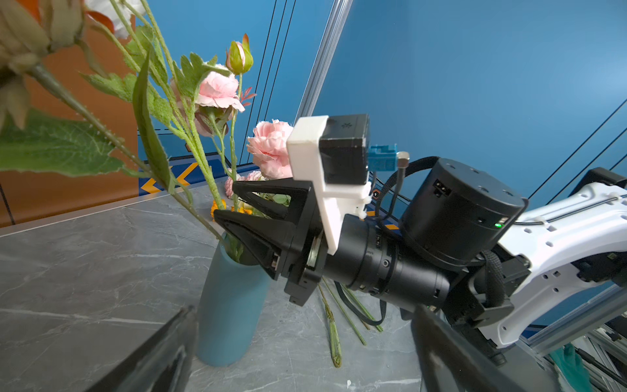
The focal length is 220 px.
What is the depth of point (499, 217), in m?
0.14
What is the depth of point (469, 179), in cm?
15.1
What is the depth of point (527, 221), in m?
0.24
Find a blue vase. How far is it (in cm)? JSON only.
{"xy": [236, 287], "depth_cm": 25.9}
